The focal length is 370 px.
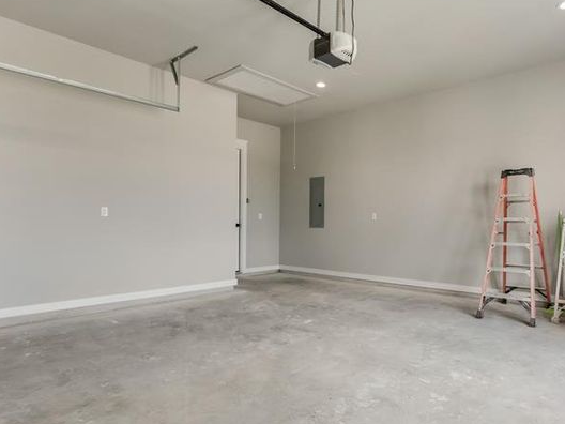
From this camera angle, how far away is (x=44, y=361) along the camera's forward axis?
318cm

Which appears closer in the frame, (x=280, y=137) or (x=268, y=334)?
(x=268, y=334)

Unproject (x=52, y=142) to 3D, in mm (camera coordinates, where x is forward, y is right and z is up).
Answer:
(4593, -2503, 760)

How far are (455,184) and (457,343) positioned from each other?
2.90 m

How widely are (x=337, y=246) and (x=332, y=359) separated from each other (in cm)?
425

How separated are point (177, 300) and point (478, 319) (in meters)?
3.92

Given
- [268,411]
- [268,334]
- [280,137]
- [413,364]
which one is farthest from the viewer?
[280,137]

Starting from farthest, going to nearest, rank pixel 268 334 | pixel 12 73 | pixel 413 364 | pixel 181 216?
pixel 181 216 > pixel 12 73 > pixel 268 334 > pixel 413 364

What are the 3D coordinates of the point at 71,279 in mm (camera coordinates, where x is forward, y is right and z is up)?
(4670, -2376, -797)

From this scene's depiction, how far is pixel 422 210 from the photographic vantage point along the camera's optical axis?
577 cm

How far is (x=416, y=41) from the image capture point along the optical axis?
4140 millimetres

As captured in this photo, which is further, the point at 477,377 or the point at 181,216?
the point at 181,216

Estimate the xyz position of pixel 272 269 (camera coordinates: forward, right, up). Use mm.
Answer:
(8193, -146, -1267)

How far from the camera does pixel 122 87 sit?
16.8ft

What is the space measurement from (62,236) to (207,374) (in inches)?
112

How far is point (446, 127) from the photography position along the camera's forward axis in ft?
18.1

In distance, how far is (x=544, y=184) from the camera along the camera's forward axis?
4.42 metres

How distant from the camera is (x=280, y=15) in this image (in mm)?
3832

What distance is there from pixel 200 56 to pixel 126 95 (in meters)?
1.01

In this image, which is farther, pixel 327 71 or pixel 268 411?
pixel 327 71

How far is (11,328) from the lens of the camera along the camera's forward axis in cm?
416

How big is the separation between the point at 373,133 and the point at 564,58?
2.99 meters

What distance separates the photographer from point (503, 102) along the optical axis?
192 inches
